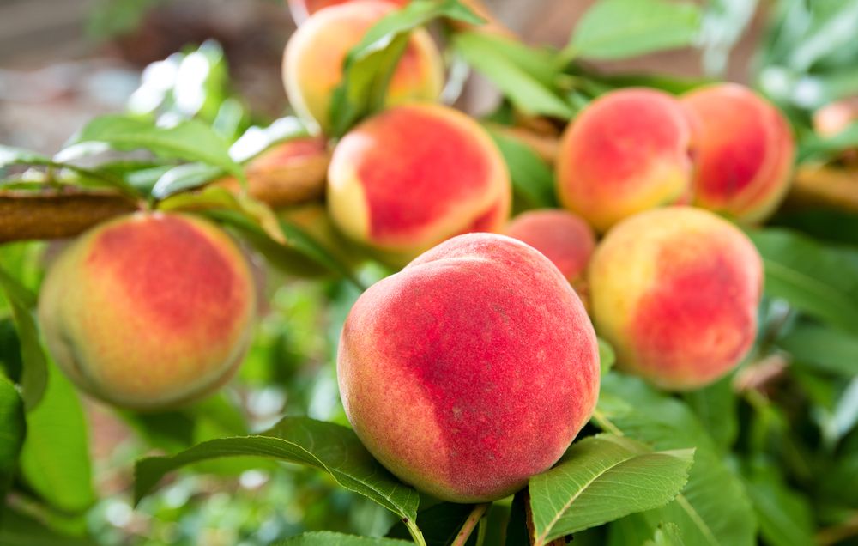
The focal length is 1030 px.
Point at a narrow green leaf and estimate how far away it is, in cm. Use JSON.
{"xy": [297, 451], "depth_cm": 28.0}
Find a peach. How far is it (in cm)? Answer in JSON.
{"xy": [468, 367], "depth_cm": 27.6}
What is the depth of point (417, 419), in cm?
27.9
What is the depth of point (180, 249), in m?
0.388
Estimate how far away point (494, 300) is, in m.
0.279
